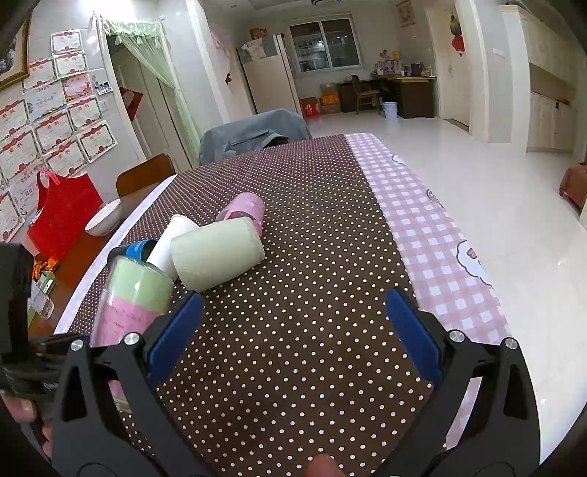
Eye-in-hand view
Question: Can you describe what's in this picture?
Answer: A gripper reaches over a long table with a dotted brown cloth and several cups or similar containers, in a bright room with a pale floor and a desk at the far end.

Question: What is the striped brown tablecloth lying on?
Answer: It's polka-dotted, not striped, and lies on a table.

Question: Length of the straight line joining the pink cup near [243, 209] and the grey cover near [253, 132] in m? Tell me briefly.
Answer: About 0.711 m, straight-line.

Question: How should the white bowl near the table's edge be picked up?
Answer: Grip it gently by the rim and keep it level in case there is something inside.

